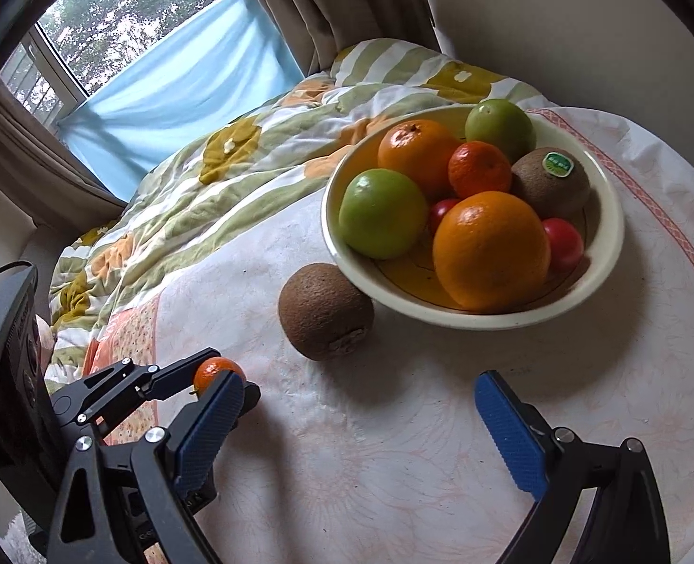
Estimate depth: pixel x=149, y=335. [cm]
25.0 centimeters.
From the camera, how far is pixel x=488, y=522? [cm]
9.1 centimeters.
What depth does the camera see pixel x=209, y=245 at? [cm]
61.4 centimeters.
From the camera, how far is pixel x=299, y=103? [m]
0.797 meters.
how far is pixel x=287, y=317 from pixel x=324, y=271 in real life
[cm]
3.2 centimeters.
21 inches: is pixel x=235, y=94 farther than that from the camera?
Yes.
